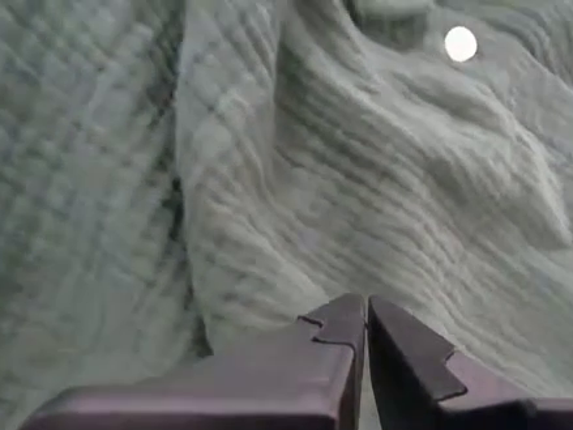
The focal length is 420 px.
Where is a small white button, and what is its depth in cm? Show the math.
Pixel: (462, 43)
Endpoints: (453, 29), (468, 60)
Size in the image = sqrt((468 - 453)**2 + (60 - 29)**2) = 34 px
Physical size ~ 1.3 cm
Depth = focal length * physical size / size in the image = 420 * 1.3 / 34 = 16.1 cm
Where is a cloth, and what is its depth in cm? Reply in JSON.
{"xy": [195, 164], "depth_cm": 11.1}
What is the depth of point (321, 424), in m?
0.034
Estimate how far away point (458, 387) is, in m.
0.060
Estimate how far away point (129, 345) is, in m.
0.120
